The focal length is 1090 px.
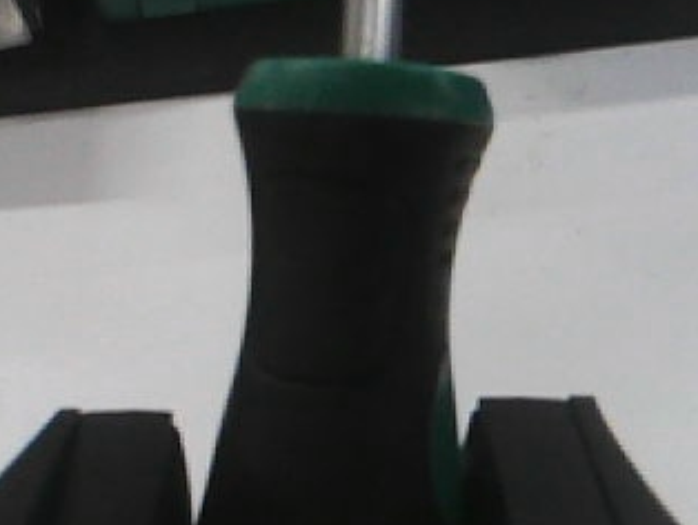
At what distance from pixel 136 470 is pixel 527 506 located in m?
0.03

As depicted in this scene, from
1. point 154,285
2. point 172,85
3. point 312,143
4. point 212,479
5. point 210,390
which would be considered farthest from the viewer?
point 172,85

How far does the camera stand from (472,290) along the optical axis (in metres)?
0.61

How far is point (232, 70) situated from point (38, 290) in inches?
8.43

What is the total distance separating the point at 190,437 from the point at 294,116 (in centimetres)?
46.2

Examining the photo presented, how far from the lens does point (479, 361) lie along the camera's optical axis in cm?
57.0

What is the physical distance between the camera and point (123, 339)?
1.931 ft

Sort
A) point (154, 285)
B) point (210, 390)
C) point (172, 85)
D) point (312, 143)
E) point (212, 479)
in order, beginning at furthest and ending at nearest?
point (172, 85) → point (154, 285) → point (210, 390) → point (212, 479) → point (312, 143)

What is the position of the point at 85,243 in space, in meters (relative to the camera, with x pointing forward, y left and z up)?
(0.642, 0.155, 0.011)

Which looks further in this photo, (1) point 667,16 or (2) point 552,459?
(1) point 667,16

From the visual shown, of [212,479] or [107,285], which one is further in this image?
[107,285]

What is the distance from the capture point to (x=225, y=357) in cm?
57.5

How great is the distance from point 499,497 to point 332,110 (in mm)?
37

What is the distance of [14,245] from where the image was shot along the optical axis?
0.64 meters

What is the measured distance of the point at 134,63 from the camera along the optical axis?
0.74 m

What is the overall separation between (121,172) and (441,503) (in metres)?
0.60

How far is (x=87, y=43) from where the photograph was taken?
73.7cm

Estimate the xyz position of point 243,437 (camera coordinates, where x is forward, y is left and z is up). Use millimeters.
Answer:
(106, 10, -17)

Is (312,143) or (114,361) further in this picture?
(114,361)

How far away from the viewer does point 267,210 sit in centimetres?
10.6

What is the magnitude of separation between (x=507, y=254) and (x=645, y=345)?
0.307ft

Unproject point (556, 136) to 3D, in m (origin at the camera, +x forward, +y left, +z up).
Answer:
(0.700, -0.133, 0.081)

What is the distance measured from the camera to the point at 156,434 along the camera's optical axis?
0.336ft
